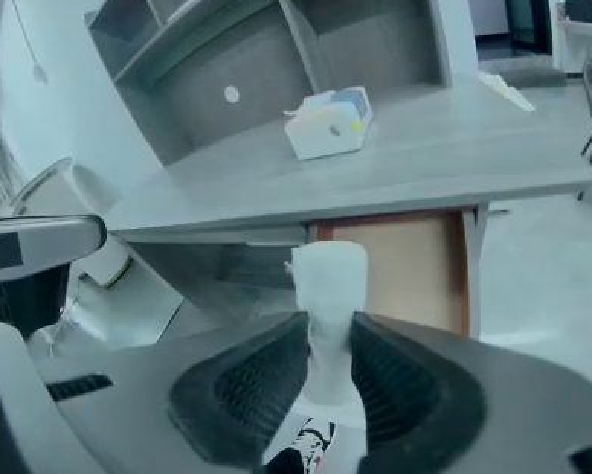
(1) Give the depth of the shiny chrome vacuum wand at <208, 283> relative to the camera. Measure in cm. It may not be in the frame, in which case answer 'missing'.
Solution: missing
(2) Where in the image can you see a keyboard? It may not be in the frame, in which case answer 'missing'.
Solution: missing
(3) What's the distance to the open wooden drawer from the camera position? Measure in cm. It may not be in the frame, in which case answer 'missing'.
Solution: about 25.8 cm
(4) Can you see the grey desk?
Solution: yep
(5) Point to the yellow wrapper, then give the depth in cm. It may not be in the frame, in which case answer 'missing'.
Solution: missing
